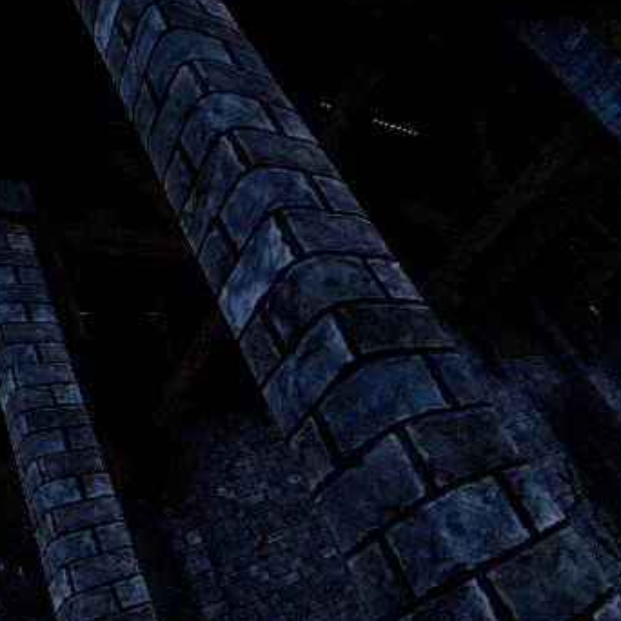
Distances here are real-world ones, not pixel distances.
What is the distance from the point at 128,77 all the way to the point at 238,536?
8590 mm

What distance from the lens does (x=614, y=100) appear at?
7.40 metres

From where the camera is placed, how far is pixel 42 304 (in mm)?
5023

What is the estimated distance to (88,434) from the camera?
440cm

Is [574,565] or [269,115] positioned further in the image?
[269,115]

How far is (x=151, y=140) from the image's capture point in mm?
2503

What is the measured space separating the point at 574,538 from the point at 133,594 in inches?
125

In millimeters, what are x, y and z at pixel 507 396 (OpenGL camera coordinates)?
(3740, -1672, -10769)

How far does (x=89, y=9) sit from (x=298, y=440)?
2.36m

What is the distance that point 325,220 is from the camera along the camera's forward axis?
1.99m

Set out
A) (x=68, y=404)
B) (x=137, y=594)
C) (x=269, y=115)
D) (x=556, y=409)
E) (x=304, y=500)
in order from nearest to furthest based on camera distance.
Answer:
(x=269, y=115) → (x=137, y=594) → (x=68, y=404) → (x=304, y=500) → (x=556, y=409)

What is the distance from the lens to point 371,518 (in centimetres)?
154

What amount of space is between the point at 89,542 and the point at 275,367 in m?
2.78

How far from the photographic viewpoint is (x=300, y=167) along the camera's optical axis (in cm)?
215

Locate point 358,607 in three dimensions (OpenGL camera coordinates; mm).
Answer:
(874, -5375, -9866)

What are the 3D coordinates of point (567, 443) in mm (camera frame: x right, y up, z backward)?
(5163, -2708, -11254)

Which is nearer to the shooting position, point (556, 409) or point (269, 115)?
point (269, 115)

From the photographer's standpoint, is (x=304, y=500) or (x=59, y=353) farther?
(x=304, y=500)

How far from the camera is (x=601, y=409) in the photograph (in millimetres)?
12841

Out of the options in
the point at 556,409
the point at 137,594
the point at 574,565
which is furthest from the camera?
the point at 556,409

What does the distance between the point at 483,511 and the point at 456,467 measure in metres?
0.13

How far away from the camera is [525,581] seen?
1.31 metres

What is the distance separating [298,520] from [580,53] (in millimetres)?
8513
